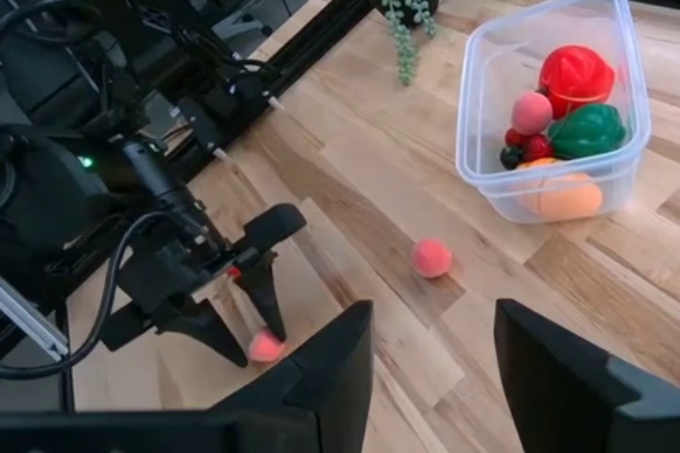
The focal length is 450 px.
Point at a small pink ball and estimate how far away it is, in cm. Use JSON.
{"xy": [431, 259], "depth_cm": 36.3}
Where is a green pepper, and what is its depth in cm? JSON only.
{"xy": [589, 133], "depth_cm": 32.5}
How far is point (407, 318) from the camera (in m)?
0.370
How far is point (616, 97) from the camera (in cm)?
37.6
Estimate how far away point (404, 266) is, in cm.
39.7
